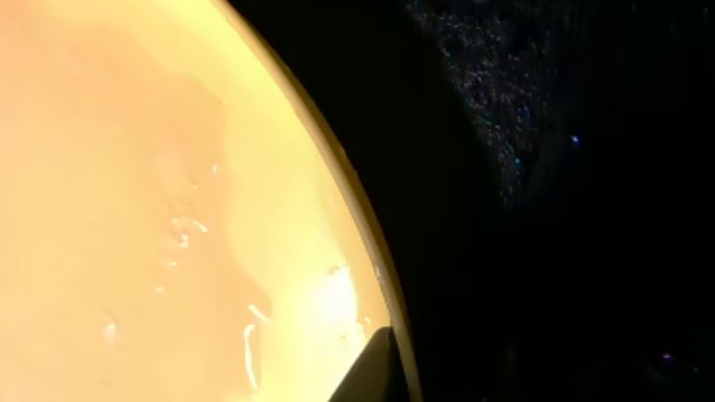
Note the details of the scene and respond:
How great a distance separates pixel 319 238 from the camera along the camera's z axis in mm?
107

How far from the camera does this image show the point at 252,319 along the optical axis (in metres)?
0.117

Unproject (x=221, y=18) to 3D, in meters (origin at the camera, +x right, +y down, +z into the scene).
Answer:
(-0.023, -0.031, 0.106)

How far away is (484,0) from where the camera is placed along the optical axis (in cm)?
8.7

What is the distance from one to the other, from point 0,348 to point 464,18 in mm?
123

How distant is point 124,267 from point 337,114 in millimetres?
55

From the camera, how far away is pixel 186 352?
0.412 ft

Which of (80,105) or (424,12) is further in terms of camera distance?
(80,105)

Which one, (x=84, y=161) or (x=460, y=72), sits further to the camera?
(x=84, y=161)

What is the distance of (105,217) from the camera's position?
0.127 metres

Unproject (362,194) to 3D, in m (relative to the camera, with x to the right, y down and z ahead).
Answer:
(0.001, -0.001, 0.101)

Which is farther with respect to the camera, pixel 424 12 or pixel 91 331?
pixel 91 331

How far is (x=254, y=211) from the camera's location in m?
0.112

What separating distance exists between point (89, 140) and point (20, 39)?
0.080 feet

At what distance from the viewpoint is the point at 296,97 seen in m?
0.102

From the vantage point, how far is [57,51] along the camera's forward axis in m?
0.123

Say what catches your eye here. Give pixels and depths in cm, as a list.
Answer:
- yellow plate (51, 186): 13.1 cm

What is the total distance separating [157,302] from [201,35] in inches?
2.02
